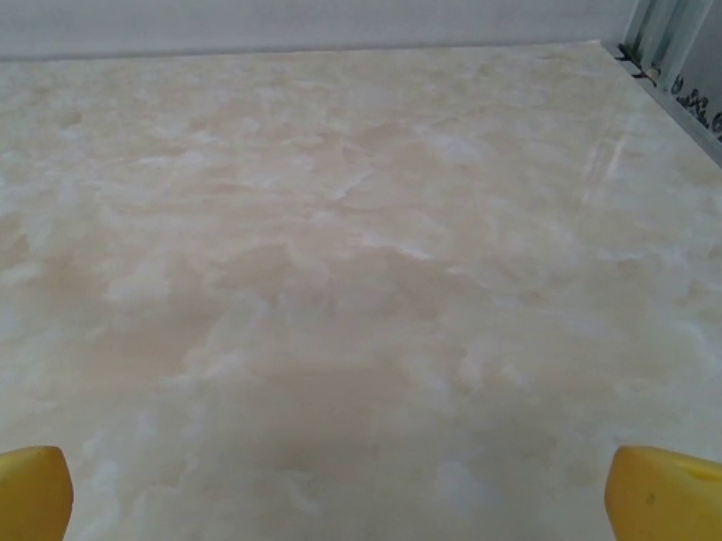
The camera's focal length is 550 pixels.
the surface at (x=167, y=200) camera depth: 27.4 cm.
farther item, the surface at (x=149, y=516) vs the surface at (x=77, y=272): The surface at (x=77, y=272).
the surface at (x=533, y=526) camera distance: 17.0 cm.
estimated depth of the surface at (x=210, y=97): 34.8 cm.
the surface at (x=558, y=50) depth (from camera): 41.2 cm.
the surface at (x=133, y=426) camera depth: 18.7 cm.
